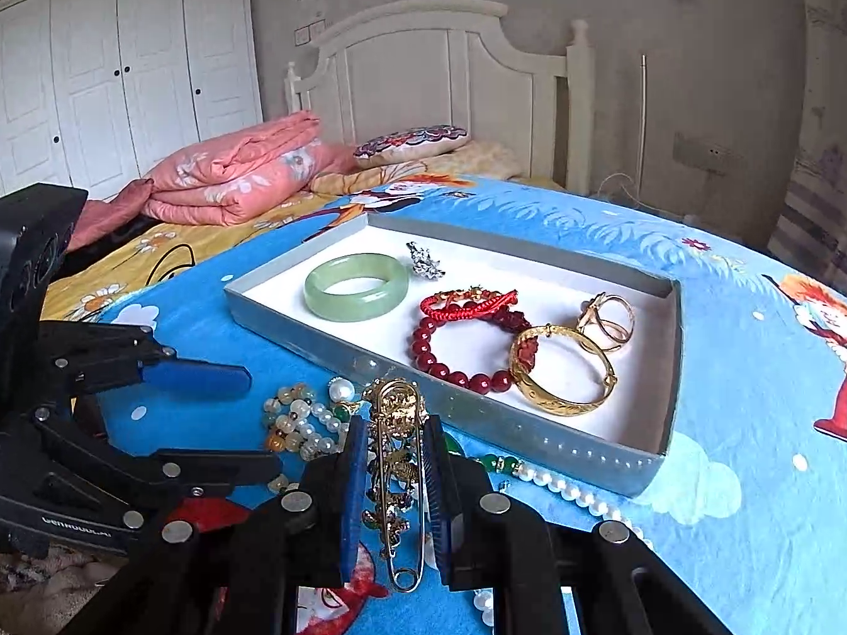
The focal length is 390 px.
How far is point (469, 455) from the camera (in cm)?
17.3
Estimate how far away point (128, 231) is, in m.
1.110
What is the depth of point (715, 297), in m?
0.261
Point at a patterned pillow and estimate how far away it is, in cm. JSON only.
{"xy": [427, 141], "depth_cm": 104.8}
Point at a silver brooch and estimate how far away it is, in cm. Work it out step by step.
Location: (423, 265)
Edge pixels: (406, 246), (438, 280)
Apparent size = √((438 − 406)² + (280 − 246)²) = 47 px
Physical size ≈ 3.8 cm
Depth = focal length × physical size ÷ apparent size = 390 × 3.8 ÷ 47 = 31.5 cm
